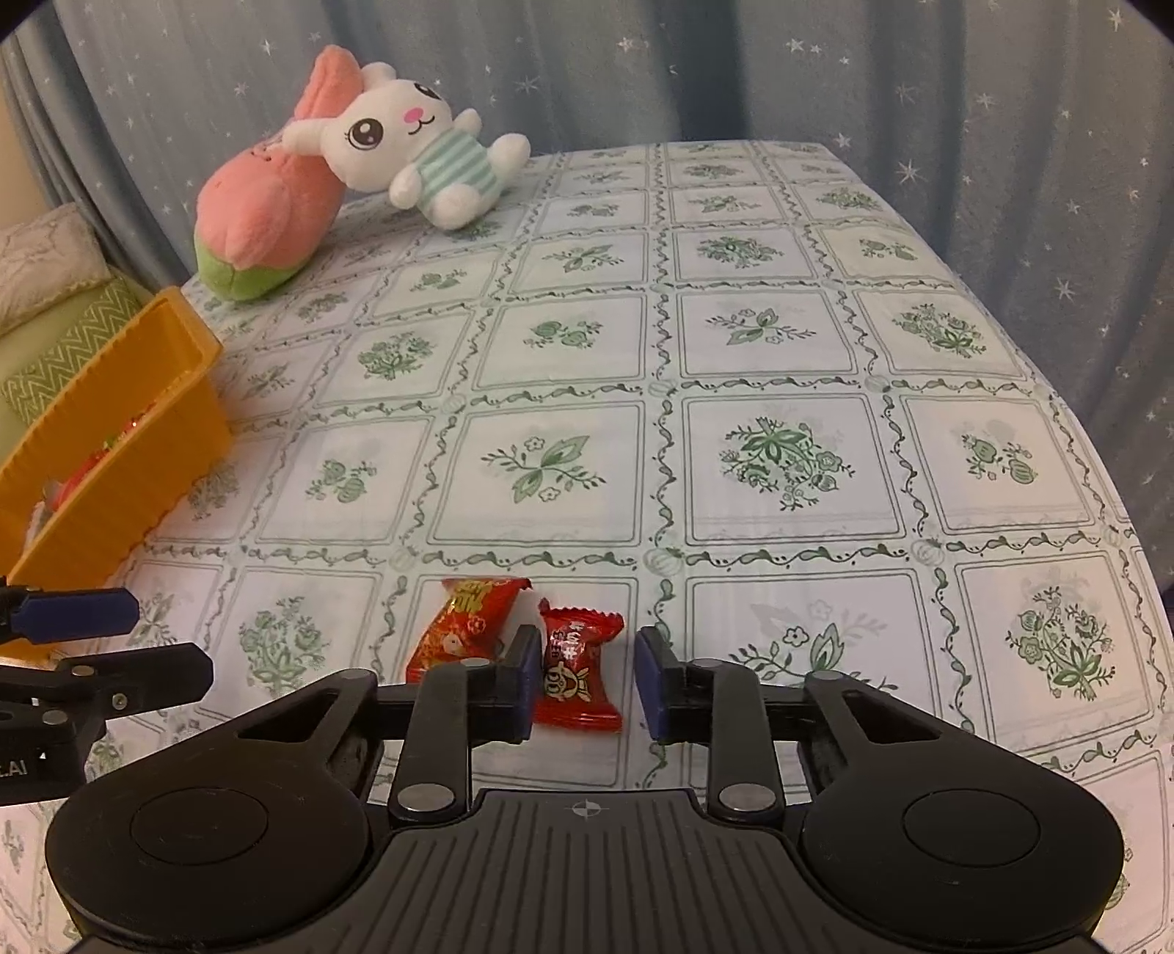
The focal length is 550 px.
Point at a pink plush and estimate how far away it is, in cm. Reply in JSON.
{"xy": [271, 203], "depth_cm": 32.3}
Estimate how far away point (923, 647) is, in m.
0.153
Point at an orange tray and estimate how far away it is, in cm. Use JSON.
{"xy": [161, 359], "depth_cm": 33.4}
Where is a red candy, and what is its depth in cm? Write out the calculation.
Pixel: (572, 700)
Edges: (577, 729), (583, 609)
Apparent size = √((583 - 577)² + (729 - 609)²) = 120 px
Real size ≈ 3.6 cm
Distance = focal length × real size / apparent size = 550 × 3.6 / 120 = 16.5 cm
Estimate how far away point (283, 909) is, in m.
0.035
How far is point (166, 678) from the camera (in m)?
0.122
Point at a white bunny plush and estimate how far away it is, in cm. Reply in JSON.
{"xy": [397, 140], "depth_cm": 33.8}
